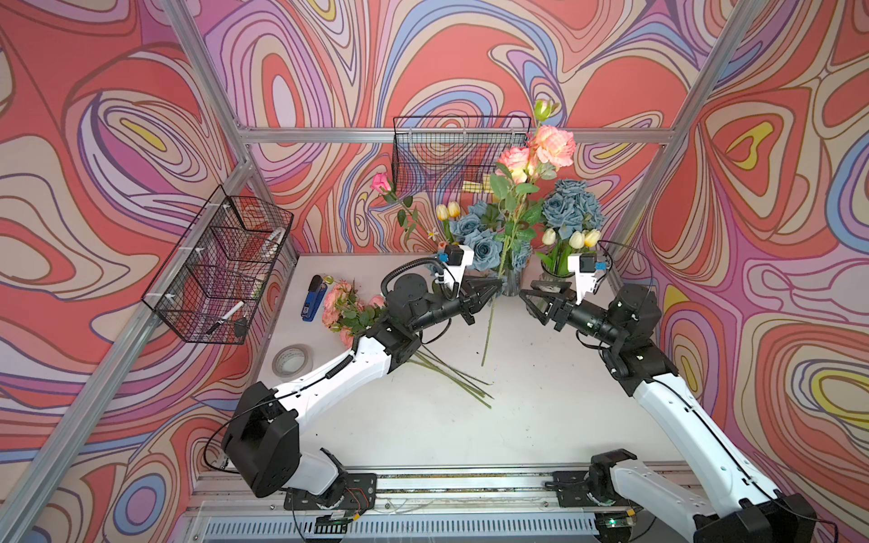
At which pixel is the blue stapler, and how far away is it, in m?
(317, 288), 1.082 m
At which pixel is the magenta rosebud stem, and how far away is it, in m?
(380, 181), 0.834 m
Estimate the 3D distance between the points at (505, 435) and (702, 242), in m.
0.69
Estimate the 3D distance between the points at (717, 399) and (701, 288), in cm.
27.0
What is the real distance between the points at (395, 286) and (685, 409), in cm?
47.1
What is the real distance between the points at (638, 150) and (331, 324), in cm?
103.3
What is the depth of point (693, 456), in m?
0.45
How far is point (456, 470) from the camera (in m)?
0.79
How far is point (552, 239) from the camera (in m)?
0.86
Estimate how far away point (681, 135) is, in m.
0.90
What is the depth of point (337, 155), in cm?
97.8
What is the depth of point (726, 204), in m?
0.77
